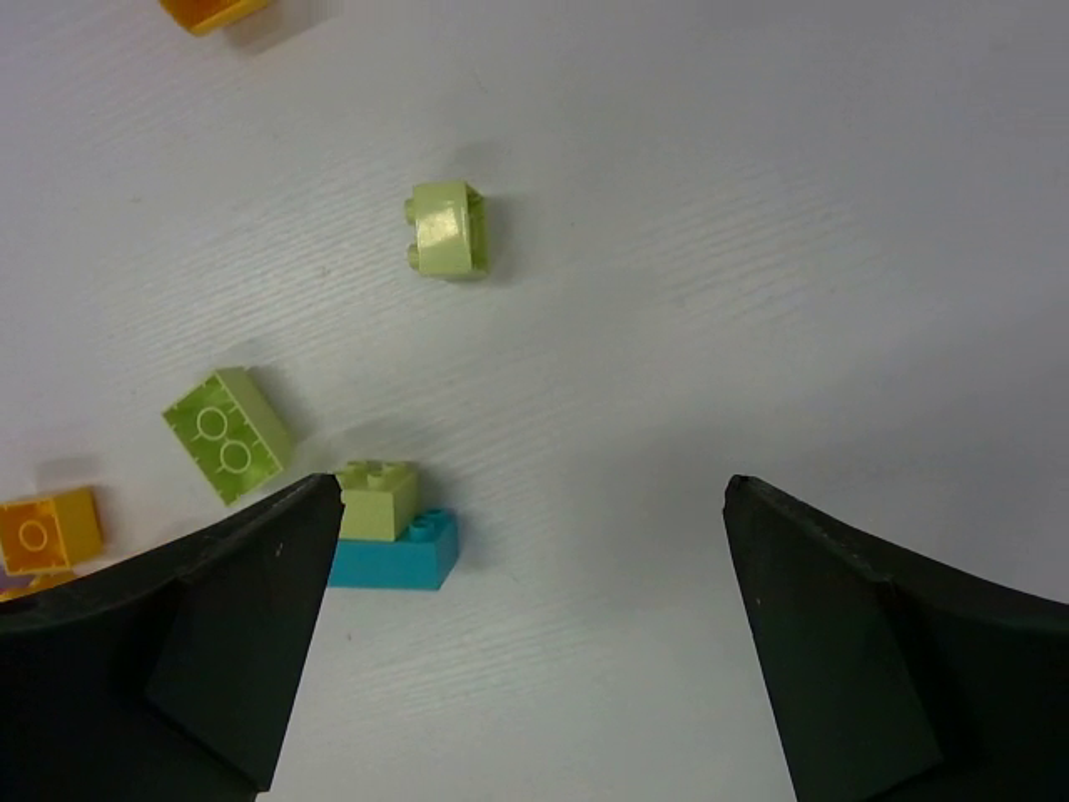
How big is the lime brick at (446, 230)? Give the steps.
Physical size ≈ 3.3 cm
Opposite edges: (444, 180), (449, 279)
Size in pixels = √((449 - 444)² + (279 - 180)²) = 99 px
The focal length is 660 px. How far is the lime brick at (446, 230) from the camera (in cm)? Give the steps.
Depth = focal length × physical size / size in pixels = 660 × 3.3 / 99 = 22.0 cm
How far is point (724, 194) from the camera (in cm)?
24.1
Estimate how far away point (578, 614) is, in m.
0.270
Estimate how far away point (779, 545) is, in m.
0.115
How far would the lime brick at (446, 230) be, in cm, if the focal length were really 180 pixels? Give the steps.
Depth = focal length × physical size / size in pixels = 180 × 3.3 / 99 = 6.0 cm
